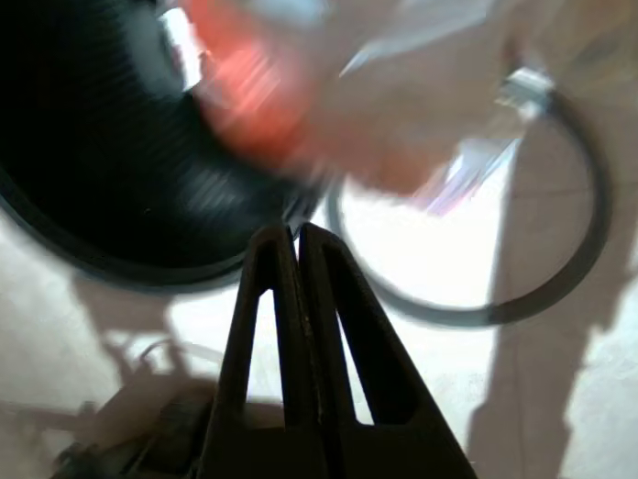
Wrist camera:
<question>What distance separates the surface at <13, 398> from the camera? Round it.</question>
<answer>93 centimeters</answer>
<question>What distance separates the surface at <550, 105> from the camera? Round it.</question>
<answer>53 centimeters</answer>
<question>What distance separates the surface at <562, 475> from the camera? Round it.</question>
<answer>70 centimeters</answer>
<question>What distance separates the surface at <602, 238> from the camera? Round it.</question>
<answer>57 centimeters</answer>
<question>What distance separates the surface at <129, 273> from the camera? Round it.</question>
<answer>40 centimeters</answer>
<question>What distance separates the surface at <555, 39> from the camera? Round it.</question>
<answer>50 centimeters</answer>
